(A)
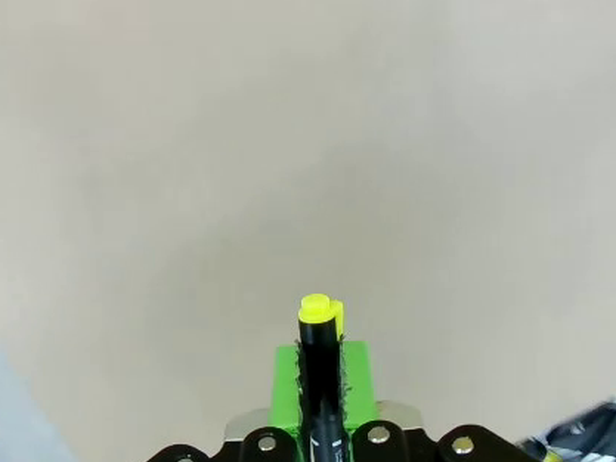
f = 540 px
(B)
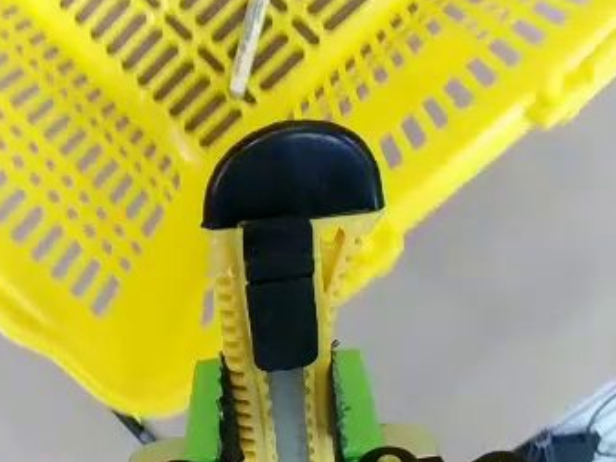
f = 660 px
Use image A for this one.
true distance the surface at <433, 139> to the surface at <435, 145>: 0.003 metres
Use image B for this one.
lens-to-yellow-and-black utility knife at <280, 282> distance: 0.125 metres
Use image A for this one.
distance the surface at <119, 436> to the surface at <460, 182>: 0.304 metres
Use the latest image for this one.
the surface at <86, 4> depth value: 0.375 metres
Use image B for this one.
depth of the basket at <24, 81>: 0.332 metres
